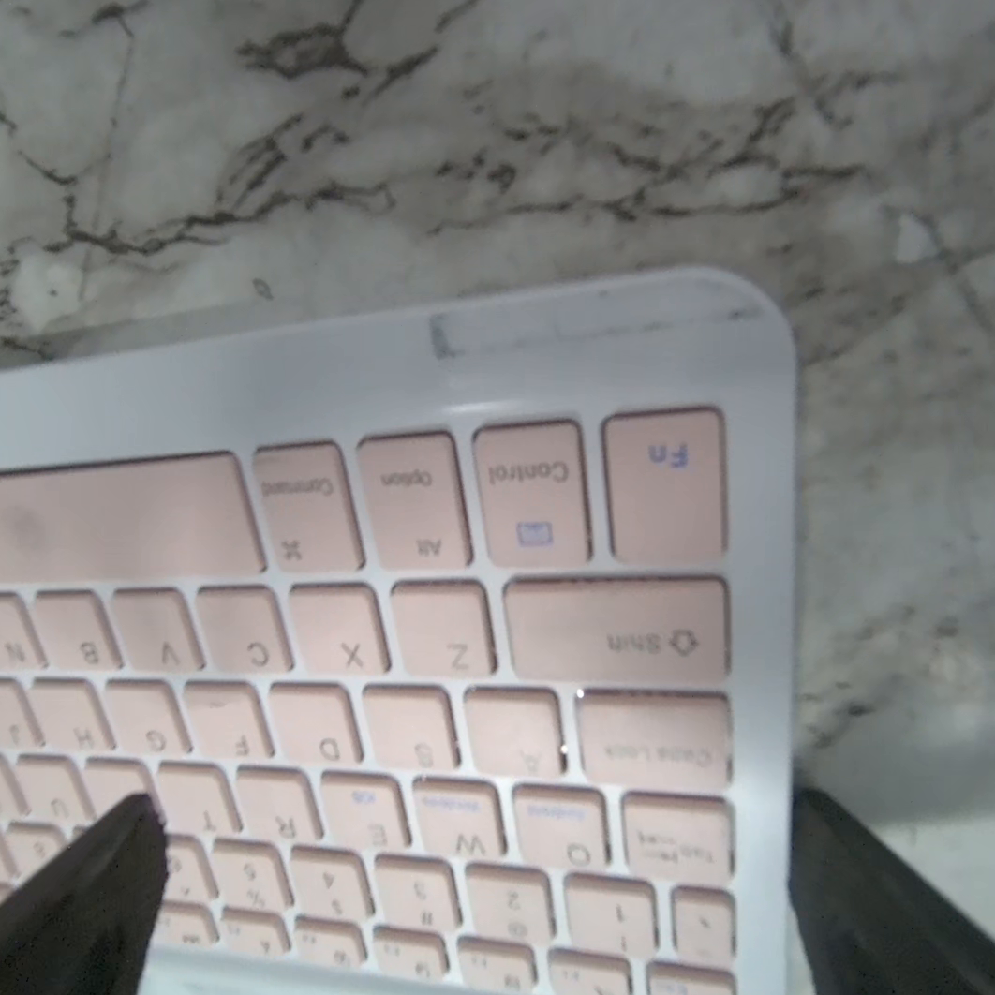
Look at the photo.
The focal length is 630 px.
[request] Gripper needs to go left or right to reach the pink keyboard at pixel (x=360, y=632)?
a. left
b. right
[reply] a
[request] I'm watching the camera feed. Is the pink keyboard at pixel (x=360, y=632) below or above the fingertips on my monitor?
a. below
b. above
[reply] b
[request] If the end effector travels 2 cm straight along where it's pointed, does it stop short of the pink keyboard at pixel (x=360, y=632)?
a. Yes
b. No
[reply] b
